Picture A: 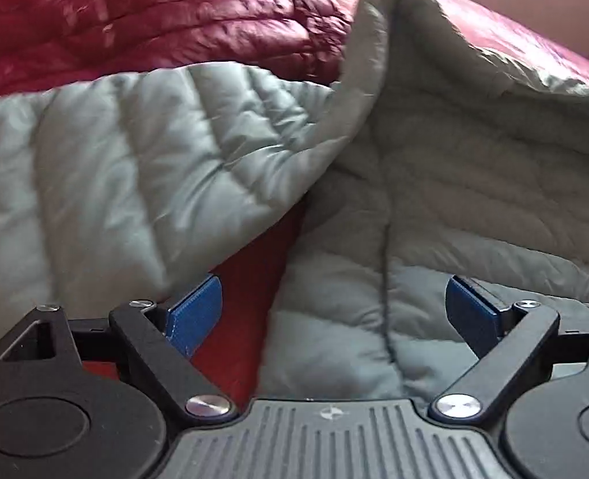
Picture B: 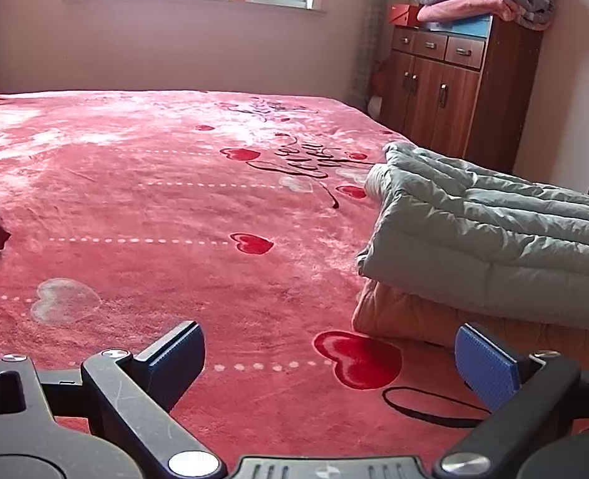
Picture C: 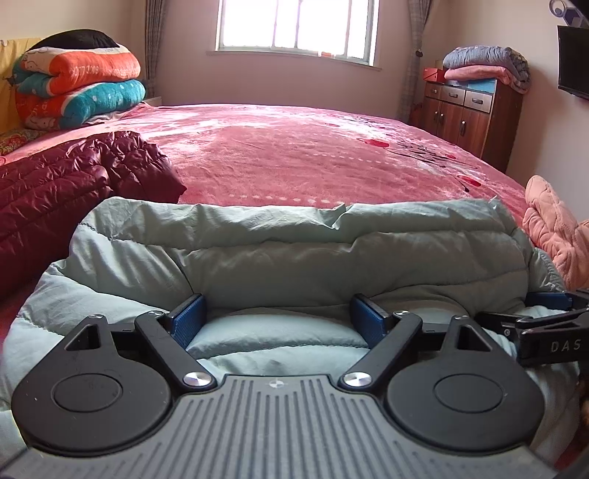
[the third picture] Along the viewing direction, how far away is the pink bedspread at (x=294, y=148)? Close to 55.1cm.
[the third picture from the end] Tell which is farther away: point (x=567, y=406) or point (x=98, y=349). Point (x=98, y=349) sits farther back.
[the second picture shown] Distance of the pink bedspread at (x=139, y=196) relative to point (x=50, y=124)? I'd say 59.9cm.
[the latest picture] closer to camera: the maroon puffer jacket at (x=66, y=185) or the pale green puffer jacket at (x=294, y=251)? That would be the pale green puffer jacket.
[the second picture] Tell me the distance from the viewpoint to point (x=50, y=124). It's 110.0cm away.
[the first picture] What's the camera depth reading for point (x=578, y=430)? Around 4.8cm.
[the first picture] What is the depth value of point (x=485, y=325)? It's 10.5cm away.
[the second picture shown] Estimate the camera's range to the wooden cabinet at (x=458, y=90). It's roughly 173.5cm from the lens.
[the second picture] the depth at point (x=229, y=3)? It's roughly 224.1cm from the lens.
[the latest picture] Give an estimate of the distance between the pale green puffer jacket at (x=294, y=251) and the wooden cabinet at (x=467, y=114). Best guess: 183.9cm.
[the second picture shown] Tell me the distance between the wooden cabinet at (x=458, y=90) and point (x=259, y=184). Looks like 127.1cm.
